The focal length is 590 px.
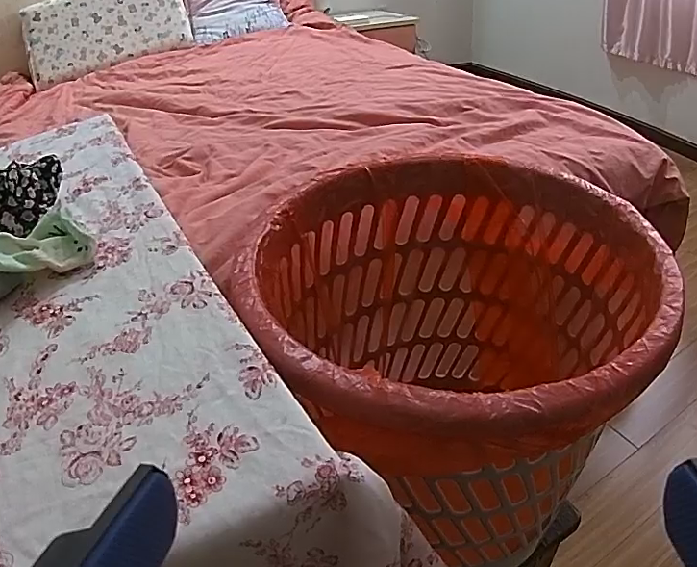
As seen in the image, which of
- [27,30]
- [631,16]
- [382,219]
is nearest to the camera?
[382,219]

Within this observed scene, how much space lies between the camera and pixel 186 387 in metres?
0.254

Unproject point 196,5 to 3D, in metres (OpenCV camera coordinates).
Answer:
(-0.657, -1.149, 2.217)

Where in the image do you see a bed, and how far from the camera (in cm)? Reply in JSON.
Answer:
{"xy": [331, 115], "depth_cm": 133.2}

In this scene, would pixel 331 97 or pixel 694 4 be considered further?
pixel 694 4

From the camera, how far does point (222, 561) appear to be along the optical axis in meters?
0.194

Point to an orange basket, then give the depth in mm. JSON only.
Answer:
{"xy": [619, 375], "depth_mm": 253}

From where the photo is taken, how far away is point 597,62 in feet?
8.405

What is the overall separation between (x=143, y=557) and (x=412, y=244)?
1.383 feet

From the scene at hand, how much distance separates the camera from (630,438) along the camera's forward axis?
3.540 ft

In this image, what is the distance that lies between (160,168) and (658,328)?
1049 mm

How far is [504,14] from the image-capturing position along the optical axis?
2.973 meters

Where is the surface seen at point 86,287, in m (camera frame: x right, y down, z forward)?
(-0.157, 0.001, 0.328)

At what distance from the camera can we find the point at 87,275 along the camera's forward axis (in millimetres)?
339

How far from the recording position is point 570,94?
279.0 cm

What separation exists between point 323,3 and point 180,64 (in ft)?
3.227

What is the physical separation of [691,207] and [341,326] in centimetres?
190.3

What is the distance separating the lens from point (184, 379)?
0.259 metres

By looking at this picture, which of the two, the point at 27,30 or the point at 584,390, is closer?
the point at 584,390
